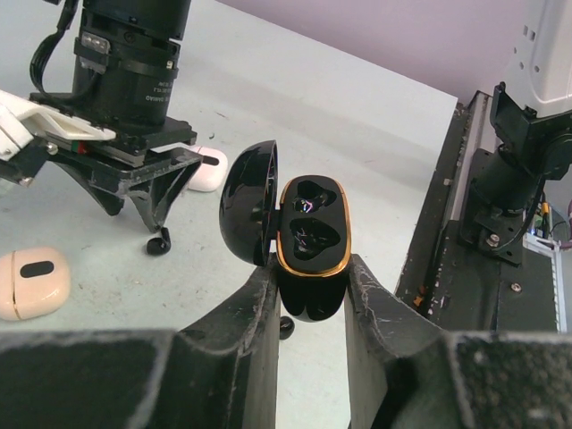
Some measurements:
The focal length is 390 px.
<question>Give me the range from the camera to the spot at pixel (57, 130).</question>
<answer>20.5 cm</answer>
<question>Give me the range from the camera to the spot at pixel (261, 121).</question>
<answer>49.0 cm</answer>
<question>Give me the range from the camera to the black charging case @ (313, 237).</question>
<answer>12.0 cm</answer>
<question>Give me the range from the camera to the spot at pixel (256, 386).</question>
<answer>7.3 cm</answer>
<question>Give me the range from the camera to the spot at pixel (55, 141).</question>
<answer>22.3 cm</answer>
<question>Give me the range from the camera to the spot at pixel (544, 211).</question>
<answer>44.1 cm</answer>
